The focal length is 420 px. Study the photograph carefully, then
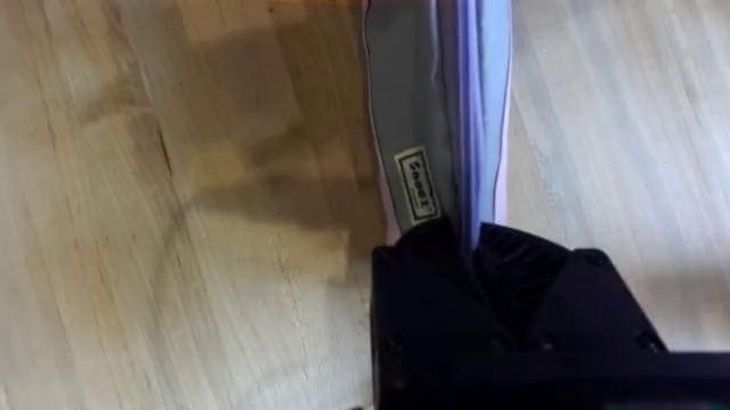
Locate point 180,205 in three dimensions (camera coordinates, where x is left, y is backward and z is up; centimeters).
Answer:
(11.7, -26.8, 0.2)

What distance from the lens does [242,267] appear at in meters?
0.267

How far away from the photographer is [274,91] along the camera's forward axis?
10.71 inches

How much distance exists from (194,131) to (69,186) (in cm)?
8.7

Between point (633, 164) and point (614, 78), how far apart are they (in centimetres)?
5.9

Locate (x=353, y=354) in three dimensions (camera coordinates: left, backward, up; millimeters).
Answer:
(6, -267, -93)

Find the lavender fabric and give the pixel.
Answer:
[449, 108]

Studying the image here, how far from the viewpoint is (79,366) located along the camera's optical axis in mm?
263

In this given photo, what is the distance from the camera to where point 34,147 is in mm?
268

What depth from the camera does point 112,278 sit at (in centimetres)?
26.5

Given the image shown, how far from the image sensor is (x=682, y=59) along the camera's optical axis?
279 millimetres

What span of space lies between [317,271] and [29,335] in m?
0.187

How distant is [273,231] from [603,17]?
26.3 cm

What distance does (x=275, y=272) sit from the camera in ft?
0.878

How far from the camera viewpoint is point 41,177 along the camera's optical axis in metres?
0.267
